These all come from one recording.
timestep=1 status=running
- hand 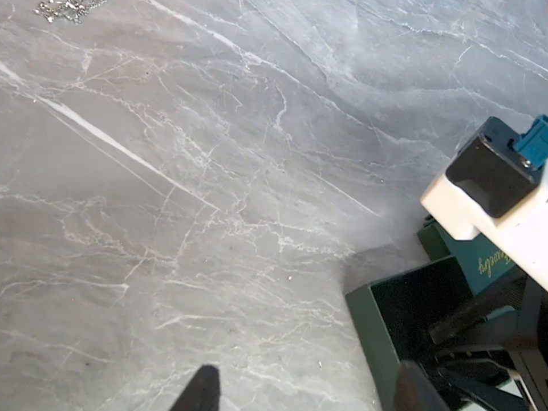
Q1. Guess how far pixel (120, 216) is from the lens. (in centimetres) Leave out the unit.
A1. 24.8

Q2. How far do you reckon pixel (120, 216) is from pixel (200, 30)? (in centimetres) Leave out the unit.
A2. 16.4

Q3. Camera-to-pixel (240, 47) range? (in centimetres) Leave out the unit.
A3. 32.6

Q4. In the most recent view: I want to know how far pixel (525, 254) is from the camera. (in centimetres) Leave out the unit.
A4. 16.1

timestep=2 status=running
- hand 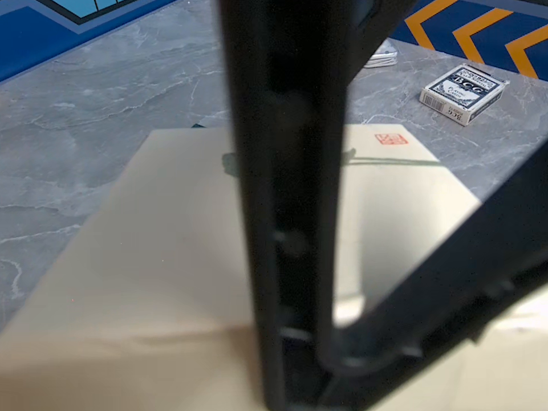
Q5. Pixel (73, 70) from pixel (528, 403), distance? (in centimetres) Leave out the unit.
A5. 57.2

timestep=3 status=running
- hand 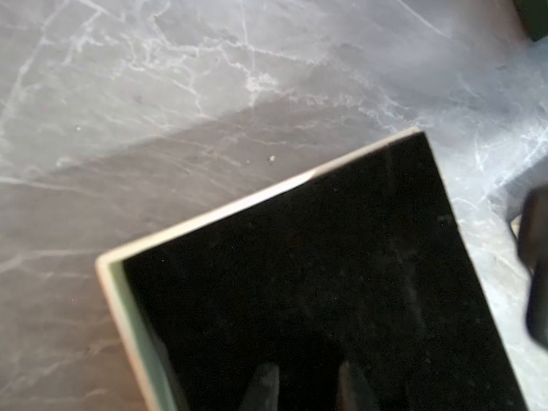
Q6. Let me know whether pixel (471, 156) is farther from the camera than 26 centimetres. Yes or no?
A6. no

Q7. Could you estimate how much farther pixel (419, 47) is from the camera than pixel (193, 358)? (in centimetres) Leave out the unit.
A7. 4.6

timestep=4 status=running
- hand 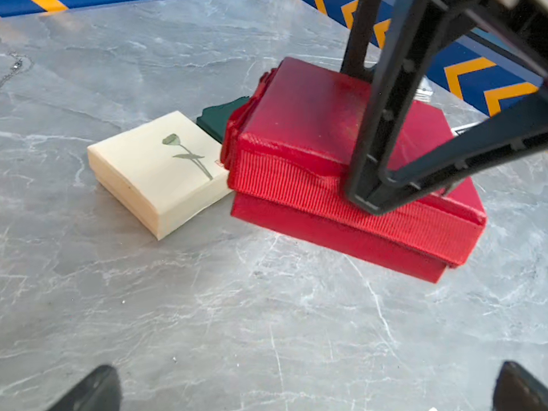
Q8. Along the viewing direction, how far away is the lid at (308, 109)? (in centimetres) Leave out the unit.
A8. 14.1

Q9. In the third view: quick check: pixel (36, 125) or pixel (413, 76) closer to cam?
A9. pixel (36, 125)

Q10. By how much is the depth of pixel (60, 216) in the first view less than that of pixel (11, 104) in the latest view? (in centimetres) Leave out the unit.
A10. 14.2

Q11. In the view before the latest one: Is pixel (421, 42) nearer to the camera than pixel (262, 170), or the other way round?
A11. pixel (262, 170)

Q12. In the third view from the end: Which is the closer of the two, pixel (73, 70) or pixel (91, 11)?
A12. pixel (73, 70)

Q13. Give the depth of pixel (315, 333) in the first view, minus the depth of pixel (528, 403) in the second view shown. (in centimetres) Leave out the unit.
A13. 19.1

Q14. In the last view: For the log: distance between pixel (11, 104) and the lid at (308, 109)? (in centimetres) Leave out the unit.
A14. 35.7

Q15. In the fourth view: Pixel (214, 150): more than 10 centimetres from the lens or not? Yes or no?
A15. yes

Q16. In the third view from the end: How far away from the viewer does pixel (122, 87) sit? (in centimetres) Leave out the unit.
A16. 48.5

